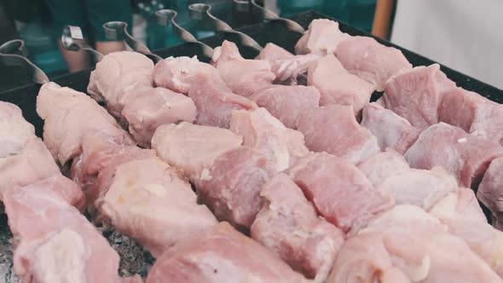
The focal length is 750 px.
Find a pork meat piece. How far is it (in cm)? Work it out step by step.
Location: (153, 205)
Edge pixels: (110, 185), (206, 228)
Apparent span = sqrt((206 - 110)^2 + (228 - 185)^2) = 105 px
Actual span: about 6.8 cm
Distance = focal length * actual span / apparent span = 750 * 6.8 / 105 = 48.6 cm
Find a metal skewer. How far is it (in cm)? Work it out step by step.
Location: (220, 25)
Edge pixels: (188, 5), (261, 49)
Apparent span = sqrt((261 - 188)^2 + (49 - 5)^2) = 85 px
Actual span: about 8.1 cm
Distance = focal length * actual span / apparent span = 750 * 8.1 / 85 = 71.5 cm
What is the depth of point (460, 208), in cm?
47.3
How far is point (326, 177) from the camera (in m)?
0.479
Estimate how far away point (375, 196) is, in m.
0.472
